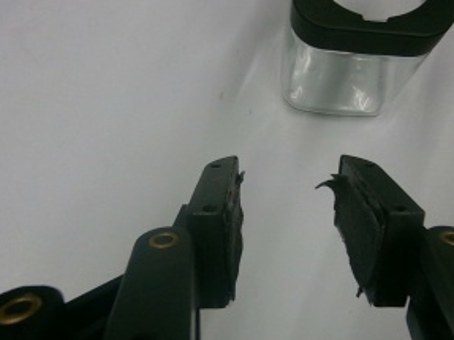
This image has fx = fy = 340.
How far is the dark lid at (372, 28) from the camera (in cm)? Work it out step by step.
True size: about 6.7 cm
Opposite edges: (293, 28), (446, 28)
Size in pixels = 446 - 293 = 153 px
Depth = focal length * true size / size in pixels = 340 * 6.7 / 153 = 14.9 cm
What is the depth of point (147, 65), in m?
0.23
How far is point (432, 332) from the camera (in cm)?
6.9
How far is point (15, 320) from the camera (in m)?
0.06
